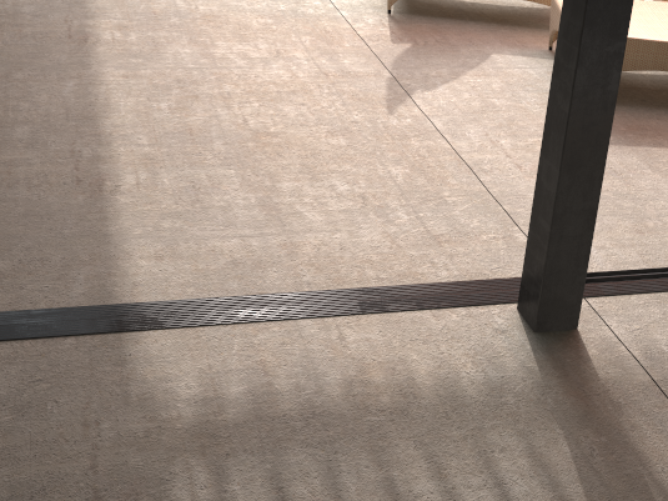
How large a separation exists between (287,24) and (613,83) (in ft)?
9.45

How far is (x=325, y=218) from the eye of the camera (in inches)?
135

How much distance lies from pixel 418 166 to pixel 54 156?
1.21m

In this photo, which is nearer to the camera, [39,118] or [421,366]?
[421,366]

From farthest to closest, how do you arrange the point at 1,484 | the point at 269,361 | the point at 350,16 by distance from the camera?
the point at 350,16
the point at 269,361
the point at 1,484

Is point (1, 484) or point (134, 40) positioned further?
point (134, 40)

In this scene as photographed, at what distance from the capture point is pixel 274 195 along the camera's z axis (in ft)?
11.6

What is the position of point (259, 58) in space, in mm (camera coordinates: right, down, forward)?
(-326, -828, 4745)

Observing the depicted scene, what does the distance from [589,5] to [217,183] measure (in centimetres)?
152

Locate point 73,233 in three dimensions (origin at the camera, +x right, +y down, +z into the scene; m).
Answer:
(-0.74, -0.06, 3.23)

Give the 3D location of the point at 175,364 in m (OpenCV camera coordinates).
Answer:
(-0.36, 0.26, 2.65)

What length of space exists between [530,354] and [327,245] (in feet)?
2.45

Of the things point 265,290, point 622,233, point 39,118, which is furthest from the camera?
point 39,118

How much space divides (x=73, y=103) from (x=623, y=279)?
83.6 inches

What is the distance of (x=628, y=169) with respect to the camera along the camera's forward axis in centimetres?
394

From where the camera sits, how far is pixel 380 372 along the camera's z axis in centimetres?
267

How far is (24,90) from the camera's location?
4.19 m

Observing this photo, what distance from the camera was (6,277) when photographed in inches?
118

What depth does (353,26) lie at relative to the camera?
17.3 ft

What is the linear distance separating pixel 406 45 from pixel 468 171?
1442mm

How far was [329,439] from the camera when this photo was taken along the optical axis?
2445 mm

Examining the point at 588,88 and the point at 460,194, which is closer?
the point at 588,88

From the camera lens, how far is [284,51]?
4.85m
